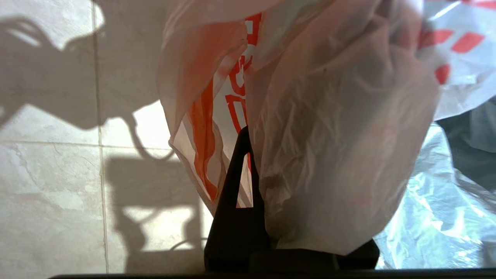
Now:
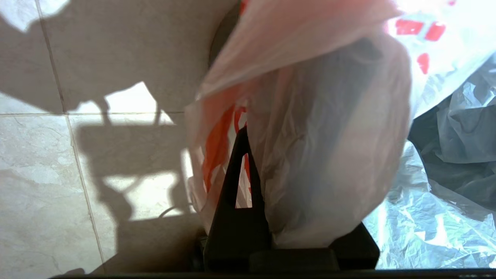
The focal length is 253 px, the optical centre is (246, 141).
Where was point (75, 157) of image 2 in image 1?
[101, 186]
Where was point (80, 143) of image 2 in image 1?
[107, 173]
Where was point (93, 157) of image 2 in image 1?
[118, 187]
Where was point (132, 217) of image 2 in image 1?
[144, 248]
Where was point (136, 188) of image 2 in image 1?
[153, 219]
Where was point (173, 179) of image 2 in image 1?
[189, 213]
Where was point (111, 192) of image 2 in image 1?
[128, 221]
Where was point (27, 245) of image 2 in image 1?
[39, 267]
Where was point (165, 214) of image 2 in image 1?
[176, 247]
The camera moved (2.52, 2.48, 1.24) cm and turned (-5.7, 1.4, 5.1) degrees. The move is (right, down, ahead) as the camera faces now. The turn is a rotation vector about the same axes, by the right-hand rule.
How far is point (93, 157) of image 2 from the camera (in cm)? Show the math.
Match in image 1: (118, 187)
Lens distortion: small
Corrected for the turn = (118, 187) rotated by (5.7, -1.4, -5.1) degrees = (116, 173)
Disparity in x = 116 - 93 = 23 px
Pixels from centre = 116 - 246 = -130 px
Depth = (focal length × move right - pixels from centre × move ahead) / disparity = (253 × 2.52 - (-130) × 1.24) / 23 = (637.56 - (-161.2)) / 23 = 798.76 / 23 = 34.7 cm
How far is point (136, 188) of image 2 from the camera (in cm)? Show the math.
Match in image 1: (153, 219)
Lens distortion: small
Corrected for the turn = (153, 219) rotated by (5.7, -1.4, -5.1) degrees = (155, 201)
Disparity in x = 155 - 136 = 19 px
Pixels from centre = 155 - 246 = -91 px
Depth = (focal length × move right - pixels from centre × move ahead) / disparity = (253 × 2.52 - (-91) × 1.24) / 19 = (637.56 - (-112.84)) / 19 = 750.4 / 19 = 39.5 cm
